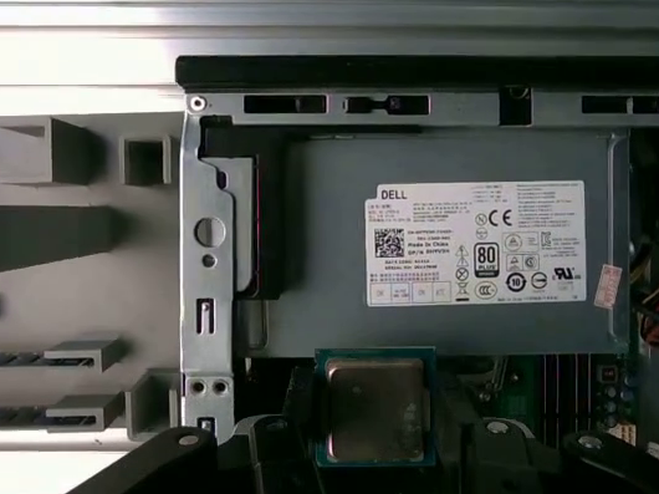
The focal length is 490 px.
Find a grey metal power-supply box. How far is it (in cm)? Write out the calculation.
Location: (437, 243)
Edges: (286, 244), (627, 239)
Span in pixels = √((627 − 286)² + (244 − 239)²) = 341 px
Actual span ≈ 12.1 cm
Depth = focal length × actual span / span in pixels = 490 × 12.1 / 341 = 17.4 cm
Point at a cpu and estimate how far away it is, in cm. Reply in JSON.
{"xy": [374, 410], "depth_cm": 14.8}
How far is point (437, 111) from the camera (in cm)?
16.3
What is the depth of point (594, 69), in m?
0.16
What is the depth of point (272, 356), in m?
0.17
